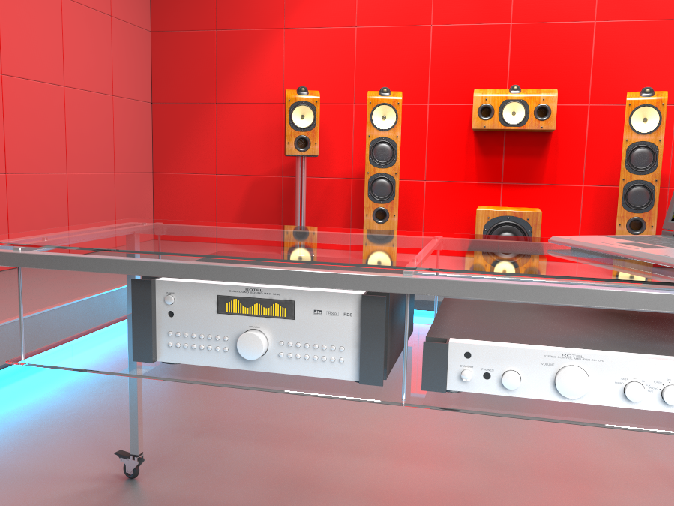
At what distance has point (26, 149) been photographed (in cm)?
360

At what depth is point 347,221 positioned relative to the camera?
4592mm

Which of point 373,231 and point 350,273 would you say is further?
point 373,231

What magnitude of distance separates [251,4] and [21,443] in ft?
11.4

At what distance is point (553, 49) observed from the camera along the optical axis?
4.14 meters

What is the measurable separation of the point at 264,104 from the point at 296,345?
379cm

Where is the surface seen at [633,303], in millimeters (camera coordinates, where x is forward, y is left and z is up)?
(898, -402, -69)

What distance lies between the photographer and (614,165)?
4139 mm

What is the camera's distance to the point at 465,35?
14.0 ft

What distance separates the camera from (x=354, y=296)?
3.40ft

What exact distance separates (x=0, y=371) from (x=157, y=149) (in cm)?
256

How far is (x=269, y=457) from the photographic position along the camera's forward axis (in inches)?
75.1

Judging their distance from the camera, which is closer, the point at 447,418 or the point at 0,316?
the point at 447,418

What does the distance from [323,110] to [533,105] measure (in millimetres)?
1388

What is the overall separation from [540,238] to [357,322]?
22.6 inches

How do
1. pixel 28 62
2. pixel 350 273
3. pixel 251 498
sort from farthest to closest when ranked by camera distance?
1. pixel 28 62
2. pixel 251 498
3. pixel 350 273

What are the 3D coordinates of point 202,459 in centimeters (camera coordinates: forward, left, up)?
(188, 38, -59)

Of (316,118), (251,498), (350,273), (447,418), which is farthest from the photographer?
(316,118)

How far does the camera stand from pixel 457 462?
1903mm

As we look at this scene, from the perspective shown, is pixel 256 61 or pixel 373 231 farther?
pixel 256 61

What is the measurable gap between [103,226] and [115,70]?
3274mm

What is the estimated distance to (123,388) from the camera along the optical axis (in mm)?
2459

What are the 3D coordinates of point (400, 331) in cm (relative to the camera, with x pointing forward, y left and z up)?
(120, -11, -14)
